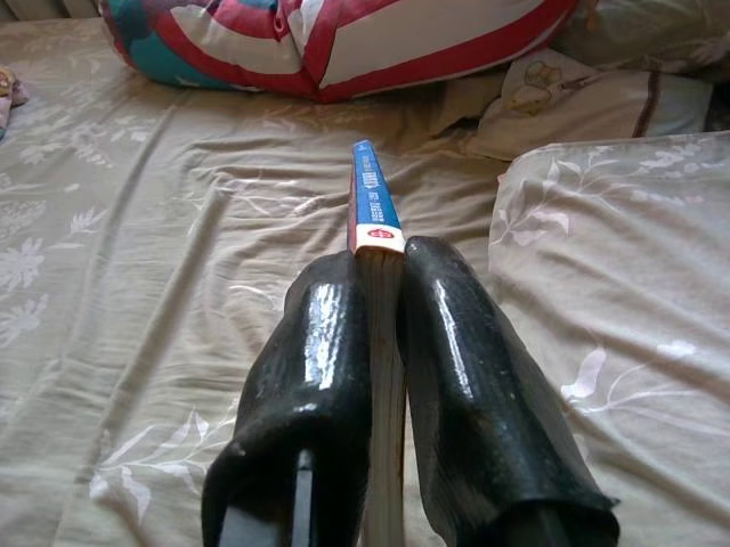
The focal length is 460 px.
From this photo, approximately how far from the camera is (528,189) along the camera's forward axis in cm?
49.4

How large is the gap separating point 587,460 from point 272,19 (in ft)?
2.544

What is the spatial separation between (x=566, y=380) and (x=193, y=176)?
609 mm

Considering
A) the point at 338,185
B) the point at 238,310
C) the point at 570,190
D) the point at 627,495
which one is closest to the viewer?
the point at 627,495

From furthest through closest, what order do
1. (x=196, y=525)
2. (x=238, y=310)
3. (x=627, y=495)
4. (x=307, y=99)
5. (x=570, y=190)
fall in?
(x=307, y=99) > (x=238, y=310) > (x=570, y=190) > (x=196, y=525) > (x=627, y=495)

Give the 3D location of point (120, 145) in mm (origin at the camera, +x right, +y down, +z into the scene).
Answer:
(-433, -221, 814)

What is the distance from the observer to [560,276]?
1.372 ft

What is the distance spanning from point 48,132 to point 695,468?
3.501 feet

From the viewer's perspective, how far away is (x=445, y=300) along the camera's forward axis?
7.1 centimetres

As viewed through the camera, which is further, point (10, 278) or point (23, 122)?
point (23, 122)

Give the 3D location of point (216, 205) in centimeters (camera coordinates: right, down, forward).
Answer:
(-21.5, -9.2, 66.9)

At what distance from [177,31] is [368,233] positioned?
919 mm

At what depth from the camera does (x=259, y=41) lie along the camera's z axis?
78.2 centimetres

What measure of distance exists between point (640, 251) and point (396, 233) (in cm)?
37.9

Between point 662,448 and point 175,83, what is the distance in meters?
0.987

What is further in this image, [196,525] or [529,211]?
[529,211]

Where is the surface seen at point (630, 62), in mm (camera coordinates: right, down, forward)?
(377, -293, 643)

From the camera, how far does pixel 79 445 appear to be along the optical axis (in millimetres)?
433

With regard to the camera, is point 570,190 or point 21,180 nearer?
point 570,190

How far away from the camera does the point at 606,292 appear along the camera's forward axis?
38.2cm

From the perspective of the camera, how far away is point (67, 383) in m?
0.484

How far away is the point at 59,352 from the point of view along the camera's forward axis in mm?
515

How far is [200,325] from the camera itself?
525mm
